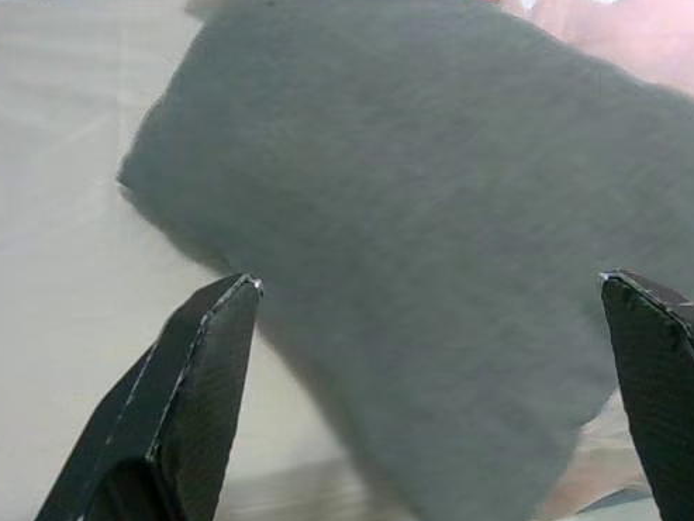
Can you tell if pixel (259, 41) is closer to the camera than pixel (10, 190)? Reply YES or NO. YES.
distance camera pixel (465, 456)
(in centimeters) About 28.1 centimeters.
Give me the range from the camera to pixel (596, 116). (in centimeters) About 26.4 centimeters.
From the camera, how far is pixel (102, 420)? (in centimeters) About 7.5 centimeters.
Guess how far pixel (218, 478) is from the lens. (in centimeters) About 9.0 centimeters.
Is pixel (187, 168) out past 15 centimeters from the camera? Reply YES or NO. YES.
